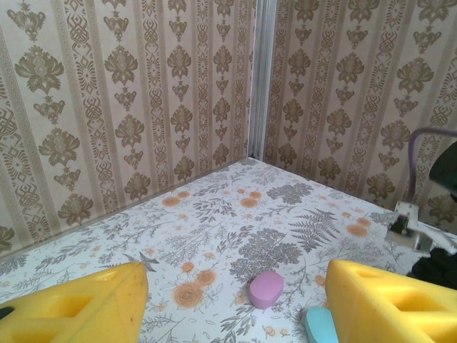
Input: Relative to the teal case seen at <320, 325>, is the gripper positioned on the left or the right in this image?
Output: left
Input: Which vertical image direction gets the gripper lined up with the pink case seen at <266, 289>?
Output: down
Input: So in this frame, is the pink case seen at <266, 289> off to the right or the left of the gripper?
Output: right
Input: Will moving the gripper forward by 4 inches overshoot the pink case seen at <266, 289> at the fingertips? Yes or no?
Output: No
